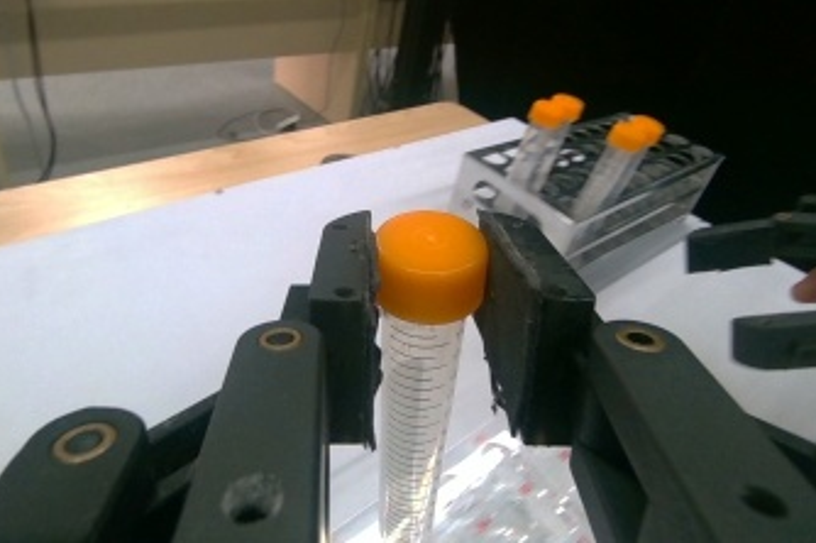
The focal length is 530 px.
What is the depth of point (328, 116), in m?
2.138
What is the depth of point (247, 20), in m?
1.569
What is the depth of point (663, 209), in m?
0.461
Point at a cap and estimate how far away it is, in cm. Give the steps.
Pixel: (433, 265)
Edge pixels: (432, 211), (432, 324)
Apparent size = 324 - 211 = 113 px
Real size ≈ 2.2 cm
Distance from the camera = focal length · real size / apparent size = 530 · 2.2 / 113 = 10.3 cm
